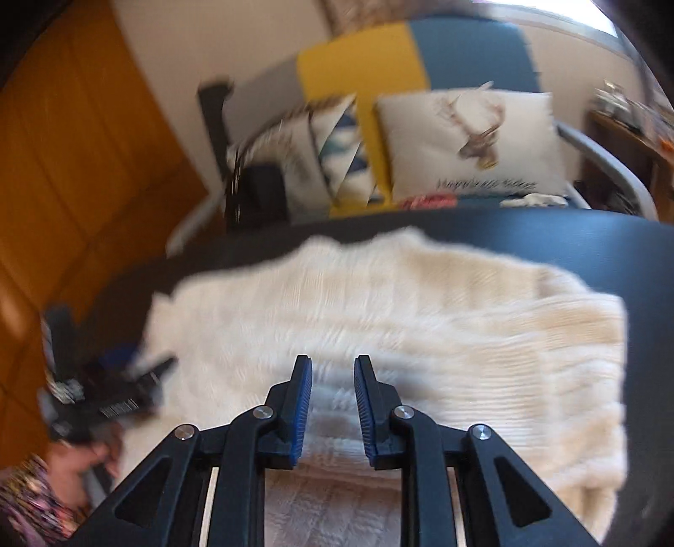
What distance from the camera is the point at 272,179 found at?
0.68 metres

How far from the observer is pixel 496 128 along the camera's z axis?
443 millimetres

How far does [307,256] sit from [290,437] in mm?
210

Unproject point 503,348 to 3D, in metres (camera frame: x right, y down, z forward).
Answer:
(0.103, 0.034, 0.128)

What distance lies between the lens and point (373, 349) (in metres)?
0.16

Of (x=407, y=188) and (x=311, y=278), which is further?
(x=407, y=188)

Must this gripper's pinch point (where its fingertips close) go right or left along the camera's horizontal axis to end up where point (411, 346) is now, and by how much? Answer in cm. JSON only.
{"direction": "right", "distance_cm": 4.9}

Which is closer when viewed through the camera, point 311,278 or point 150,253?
point 311,278

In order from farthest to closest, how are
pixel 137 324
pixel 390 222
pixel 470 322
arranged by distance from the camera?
pixel 137 324, pixel 390 222, pixel 470 322

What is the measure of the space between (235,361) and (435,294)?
0.528ft

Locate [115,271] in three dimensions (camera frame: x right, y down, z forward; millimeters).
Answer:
(-978, -95, 856)

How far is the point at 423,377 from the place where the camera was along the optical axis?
0.14 metres

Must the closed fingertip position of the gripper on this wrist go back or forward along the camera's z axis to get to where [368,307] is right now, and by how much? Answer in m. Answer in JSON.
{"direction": "forward", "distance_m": 0.065}

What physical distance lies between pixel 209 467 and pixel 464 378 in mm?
130

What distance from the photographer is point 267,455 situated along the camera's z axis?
0.06 metres

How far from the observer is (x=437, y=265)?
0.646 feet

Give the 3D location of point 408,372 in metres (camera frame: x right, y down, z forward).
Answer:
(0.045, 0.047, 0.143)

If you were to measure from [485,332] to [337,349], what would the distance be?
0.10 metres

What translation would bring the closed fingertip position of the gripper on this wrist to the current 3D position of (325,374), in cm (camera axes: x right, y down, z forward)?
(-0.6, 1.6, 2.9)

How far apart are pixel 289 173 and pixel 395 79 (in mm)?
438

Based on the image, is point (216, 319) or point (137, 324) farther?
point (137, 324)

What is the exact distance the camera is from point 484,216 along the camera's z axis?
0.25 metres

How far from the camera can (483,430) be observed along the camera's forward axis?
6.3 cm

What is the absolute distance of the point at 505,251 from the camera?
0.21 metres

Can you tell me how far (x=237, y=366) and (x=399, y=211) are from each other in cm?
25.9

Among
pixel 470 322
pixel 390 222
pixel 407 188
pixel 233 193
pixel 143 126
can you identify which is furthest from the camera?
pixel 143 126

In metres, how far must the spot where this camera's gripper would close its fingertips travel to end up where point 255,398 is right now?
0.07
